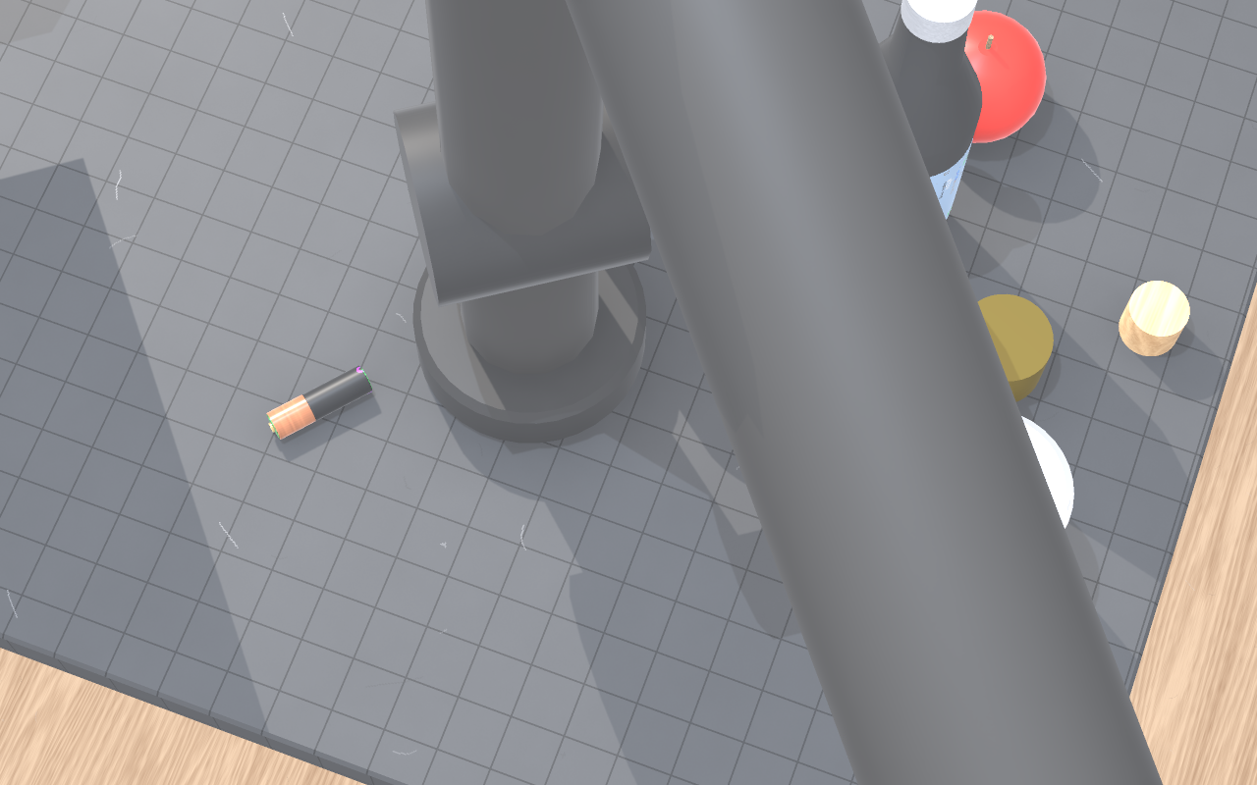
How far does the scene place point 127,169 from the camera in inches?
49.56

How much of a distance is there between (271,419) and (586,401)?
150 mm

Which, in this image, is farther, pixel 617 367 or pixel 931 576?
pixel 617 367

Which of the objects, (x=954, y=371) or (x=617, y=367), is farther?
(x=617, y=367)

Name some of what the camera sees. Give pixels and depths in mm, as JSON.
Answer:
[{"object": "battery", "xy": [319, 402], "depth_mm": 1201}]

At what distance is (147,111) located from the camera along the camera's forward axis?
1.270 meters

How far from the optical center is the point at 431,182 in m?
1.022

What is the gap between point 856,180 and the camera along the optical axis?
1.823 ft

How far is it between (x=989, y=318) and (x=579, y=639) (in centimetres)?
24.6

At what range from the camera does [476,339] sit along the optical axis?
1.173 metres

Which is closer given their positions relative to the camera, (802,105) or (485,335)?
(802,105)

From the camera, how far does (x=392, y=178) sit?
1259mm

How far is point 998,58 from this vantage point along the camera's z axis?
1220 mm

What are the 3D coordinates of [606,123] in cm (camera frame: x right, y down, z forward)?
(-0.9, -11.0, 103.3)

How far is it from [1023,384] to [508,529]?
253 mm

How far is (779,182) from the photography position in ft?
1.815

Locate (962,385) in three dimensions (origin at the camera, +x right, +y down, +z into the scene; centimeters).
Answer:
(7.3, -0.2, 55.6)

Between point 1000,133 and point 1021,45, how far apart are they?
0.044m
